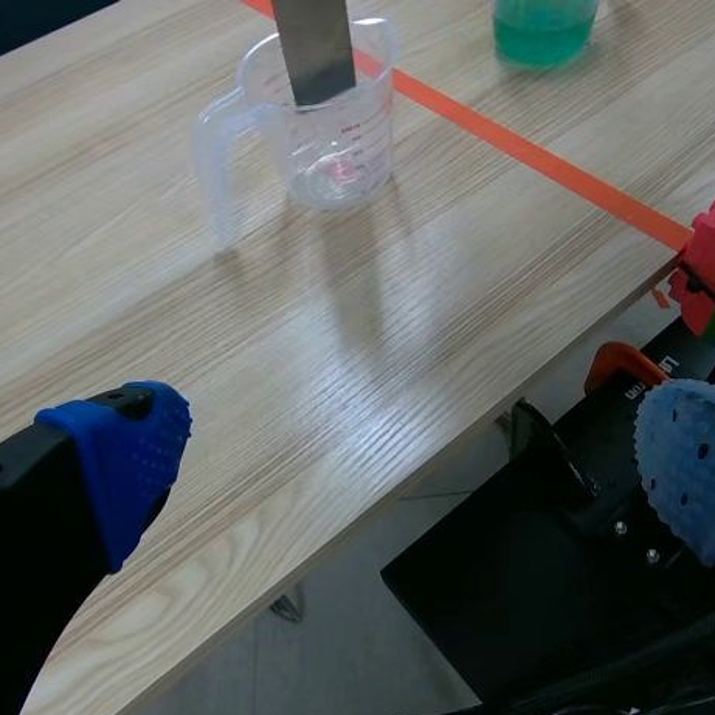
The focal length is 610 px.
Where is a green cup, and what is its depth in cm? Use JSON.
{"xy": [537, 31], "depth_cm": 44.5}
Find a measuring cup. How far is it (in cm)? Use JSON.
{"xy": [331, 148], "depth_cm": 35.5}
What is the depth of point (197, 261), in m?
0.394
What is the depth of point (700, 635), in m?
0.405
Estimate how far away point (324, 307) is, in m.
0.360
